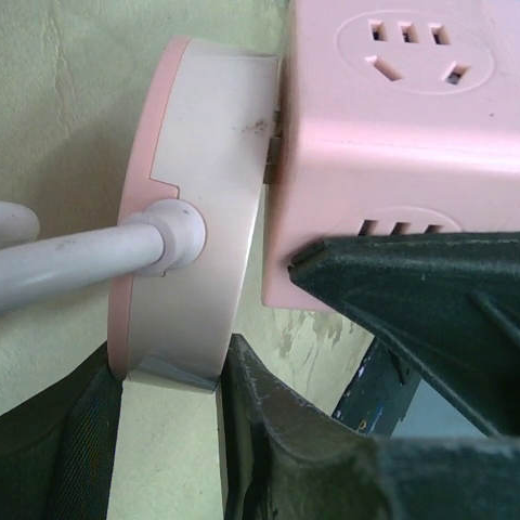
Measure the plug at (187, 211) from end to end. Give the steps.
Physical size ~ 8.1 cm
Opposite edges: (154, 381), (221, 45)
Size in the image = sqrt((221 - 154)**2 + (381 - 45)**2) = 343 px
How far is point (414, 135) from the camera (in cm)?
7.9
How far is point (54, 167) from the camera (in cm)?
16.6
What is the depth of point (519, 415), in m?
0.116
